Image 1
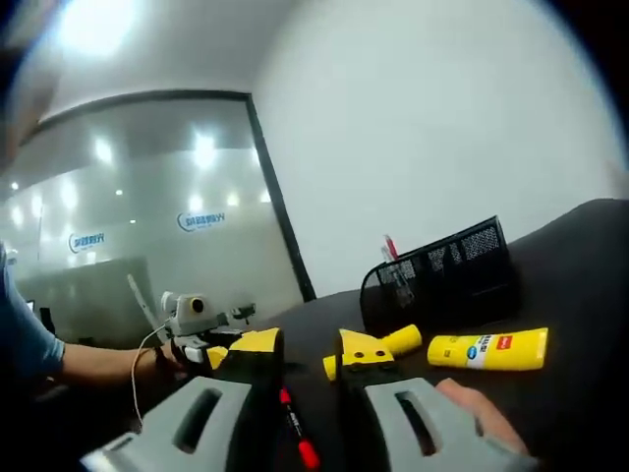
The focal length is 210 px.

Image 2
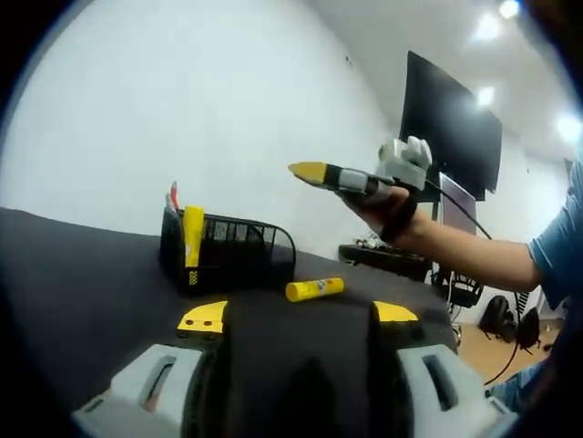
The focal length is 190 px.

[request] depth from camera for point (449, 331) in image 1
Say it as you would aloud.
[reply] Nineteen centimetres.
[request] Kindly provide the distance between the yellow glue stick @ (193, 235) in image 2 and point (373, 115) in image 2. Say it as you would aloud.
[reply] One hundred ninety-five centimetres.
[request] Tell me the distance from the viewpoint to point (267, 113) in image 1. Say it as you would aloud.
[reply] One hundred fifteen centimetres.
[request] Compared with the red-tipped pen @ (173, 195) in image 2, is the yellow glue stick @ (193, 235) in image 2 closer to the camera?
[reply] Yes.
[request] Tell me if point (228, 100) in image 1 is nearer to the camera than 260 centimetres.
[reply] Yes.
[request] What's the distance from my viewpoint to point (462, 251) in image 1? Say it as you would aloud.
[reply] Twenty-three centimetres.
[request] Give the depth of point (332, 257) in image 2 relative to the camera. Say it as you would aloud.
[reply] One hundred thirty-two centimetres.
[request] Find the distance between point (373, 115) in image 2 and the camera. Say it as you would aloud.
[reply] One hundred sixty centimetres.
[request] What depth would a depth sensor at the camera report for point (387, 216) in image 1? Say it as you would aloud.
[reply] Sixty-seven centimetres.
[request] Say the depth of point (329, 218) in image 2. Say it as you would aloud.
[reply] One hundred twenty-one centimetres.
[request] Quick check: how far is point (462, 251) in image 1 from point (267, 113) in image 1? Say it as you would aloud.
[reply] One hundred thirty-one centimetres.
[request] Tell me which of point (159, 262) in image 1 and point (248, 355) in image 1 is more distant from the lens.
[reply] Point (159, 262) in image 1.
